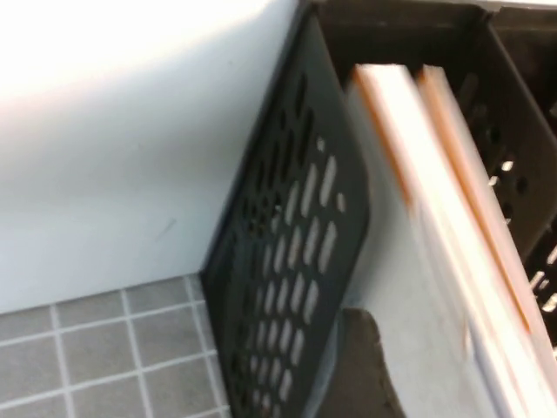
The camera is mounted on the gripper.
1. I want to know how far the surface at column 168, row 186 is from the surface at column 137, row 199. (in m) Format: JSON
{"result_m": 0.020}
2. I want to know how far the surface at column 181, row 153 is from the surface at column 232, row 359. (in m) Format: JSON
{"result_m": 0.182}
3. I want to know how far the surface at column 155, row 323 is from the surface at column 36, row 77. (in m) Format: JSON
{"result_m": 0.257}
